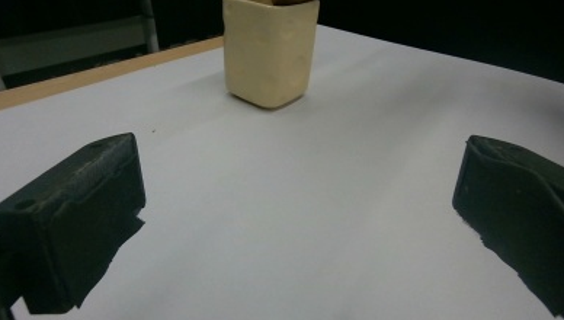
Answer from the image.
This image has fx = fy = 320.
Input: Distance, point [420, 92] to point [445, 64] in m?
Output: Straight line: 0.148 metres.
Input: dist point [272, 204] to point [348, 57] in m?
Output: roughly 0.373 metres
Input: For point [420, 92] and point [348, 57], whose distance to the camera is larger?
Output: It's point [348, 57].
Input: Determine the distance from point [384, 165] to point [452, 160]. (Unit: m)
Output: It's about 0.072 metres.
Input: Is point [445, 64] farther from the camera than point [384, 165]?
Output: yes
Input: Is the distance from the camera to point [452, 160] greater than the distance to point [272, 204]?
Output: yes
